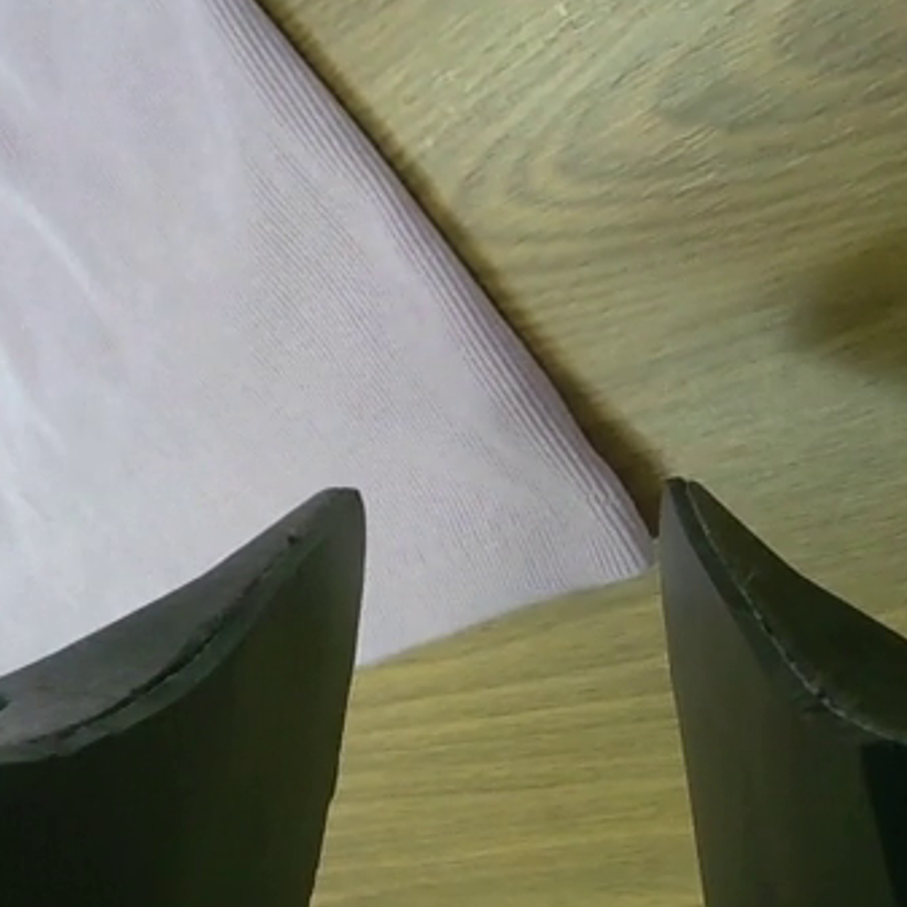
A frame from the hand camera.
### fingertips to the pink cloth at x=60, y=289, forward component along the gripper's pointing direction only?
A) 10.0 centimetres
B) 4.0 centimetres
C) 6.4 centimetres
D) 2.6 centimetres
A)

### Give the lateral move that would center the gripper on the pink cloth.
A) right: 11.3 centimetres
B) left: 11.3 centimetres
B)

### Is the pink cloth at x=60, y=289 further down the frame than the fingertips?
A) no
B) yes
A)

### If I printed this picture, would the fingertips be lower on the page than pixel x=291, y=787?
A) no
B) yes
A)

